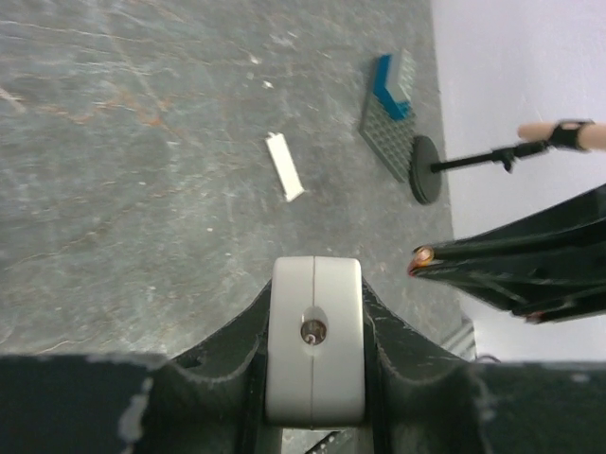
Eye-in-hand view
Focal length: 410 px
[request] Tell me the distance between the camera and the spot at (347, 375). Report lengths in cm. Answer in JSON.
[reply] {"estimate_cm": 7.6}
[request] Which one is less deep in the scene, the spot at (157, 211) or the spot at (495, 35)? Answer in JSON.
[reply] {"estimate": "spot at (157, 211)"}
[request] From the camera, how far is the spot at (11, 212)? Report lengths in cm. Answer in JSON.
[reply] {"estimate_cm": 21.9}
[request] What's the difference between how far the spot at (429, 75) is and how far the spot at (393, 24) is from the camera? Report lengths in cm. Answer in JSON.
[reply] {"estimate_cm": 10.8}
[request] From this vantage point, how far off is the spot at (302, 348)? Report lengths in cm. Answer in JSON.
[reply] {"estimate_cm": 7.7}
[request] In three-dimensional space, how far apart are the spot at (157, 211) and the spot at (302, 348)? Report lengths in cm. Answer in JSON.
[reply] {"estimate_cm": 23.3}
